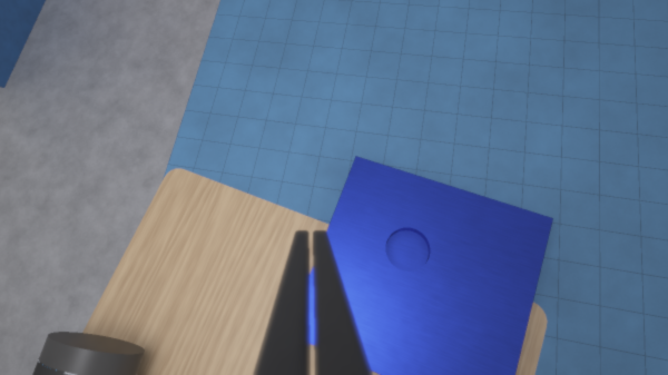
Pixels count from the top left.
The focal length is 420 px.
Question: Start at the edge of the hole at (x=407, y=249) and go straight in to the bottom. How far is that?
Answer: 0.5 inches.

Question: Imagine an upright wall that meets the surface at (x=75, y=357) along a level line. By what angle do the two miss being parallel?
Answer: 76°.

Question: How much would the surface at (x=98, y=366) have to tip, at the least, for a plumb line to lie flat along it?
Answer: 49°.

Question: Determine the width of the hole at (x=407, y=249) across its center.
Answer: 1.3 inches.

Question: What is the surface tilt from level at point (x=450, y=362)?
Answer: 0°.

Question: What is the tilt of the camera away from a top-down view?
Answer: 18°.

